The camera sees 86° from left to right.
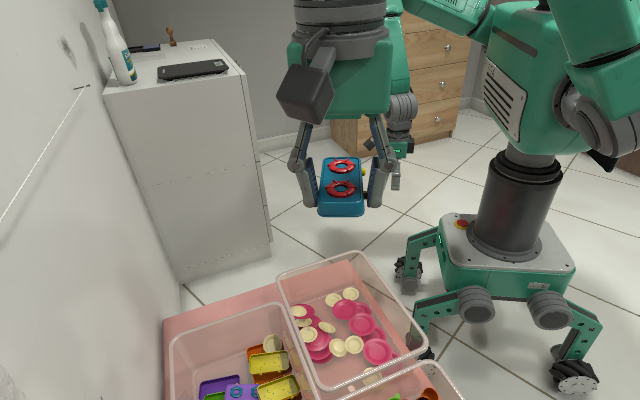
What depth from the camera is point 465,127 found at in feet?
8.597

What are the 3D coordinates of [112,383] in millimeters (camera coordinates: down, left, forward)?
(301, 340, 563)

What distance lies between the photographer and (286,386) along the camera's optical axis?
2.527 feet

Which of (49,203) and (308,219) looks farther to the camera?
(308,219)

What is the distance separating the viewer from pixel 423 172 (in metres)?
2.099

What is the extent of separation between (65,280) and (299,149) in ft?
1.448

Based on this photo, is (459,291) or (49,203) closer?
(49,203)

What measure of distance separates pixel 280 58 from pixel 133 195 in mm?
1445

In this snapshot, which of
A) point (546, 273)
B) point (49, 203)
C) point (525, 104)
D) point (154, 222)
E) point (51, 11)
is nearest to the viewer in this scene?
point (49, 203)

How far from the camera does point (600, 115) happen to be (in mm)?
474

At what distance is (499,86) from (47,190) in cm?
87.1

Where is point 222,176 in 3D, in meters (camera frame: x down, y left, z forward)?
(-0.086, 0.358, 1.260)

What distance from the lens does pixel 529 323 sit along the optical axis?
47.57 inches

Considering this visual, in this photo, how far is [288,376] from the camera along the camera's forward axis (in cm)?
78.2

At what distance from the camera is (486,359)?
1.108m

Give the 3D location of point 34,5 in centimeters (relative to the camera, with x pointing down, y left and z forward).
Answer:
(-37.7, 55.4, 66.7)

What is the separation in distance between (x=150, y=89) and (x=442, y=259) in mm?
1012

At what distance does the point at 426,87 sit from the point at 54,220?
2.091 meters

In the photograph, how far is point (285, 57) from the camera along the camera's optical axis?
7.127 ft

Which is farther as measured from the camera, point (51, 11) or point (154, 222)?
point (154, 222)

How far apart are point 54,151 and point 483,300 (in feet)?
3.223

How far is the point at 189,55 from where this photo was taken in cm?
139.7

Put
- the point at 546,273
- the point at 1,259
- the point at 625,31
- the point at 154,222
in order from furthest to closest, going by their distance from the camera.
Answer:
the point at 154,222 > the point at 546,273 > the point at 625,31 > the point at 1,259
